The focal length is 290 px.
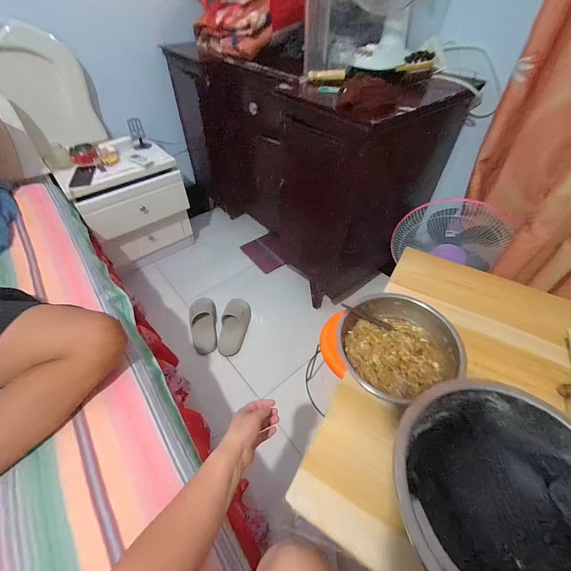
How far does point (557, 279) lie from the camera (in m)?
0.943

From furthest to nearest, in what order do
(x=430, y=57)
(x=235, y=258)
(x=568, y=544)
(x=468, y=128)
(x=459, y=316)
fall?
1. (x=235, y=258)
2. (x=468, y=128)
3. (x=430, y=57)
4. (x=459, y=316)
5. (x=568, y=544)

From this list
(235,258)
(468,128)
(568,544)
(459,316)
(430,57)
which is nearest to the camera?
(568,544)

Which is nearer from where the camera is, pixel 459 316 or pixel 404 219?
pixel 459 316

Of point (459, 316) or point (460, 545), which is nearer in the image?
point (460, 545)

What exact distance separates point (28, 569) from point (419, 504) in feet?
1.930

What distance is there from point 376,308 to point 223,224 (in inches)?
51.26

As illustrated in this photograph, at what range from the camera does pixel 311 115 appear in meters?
1.018

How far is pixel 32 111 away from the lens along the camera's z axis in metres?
1.104

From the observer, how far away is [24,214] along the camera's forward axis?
1.009 meters

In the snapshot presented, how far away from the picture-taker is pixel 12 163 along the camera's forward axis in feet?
3.488

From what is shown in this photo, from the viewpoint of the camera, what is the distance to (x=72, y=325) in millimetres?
567

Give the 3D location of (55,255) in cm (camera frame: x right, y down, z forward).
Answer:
(-69.3, -9.1, 86.3)

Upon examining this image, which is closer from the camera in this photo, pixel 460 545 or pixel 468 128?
pixel 460 545

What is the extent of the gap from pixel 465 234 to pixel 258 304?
3.387ft

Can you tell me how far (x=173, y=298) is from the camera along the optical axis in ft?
4.521

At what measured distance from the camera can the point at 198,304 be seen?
1.321 meters

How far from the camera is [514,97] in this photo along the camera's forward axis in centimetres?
85.0

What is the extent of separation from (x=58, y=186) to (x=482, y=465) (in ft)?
5.078

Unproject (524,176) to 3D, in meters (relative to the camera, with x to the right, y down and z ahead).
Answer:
(0.744, -0.339, 0.893)

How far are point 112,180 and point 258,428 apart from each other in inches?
47.87

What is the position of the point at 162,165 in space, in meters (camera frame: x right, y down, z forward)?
(-0.537, -0.526, 1.256)

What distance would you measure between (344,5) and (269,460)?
5.280ft
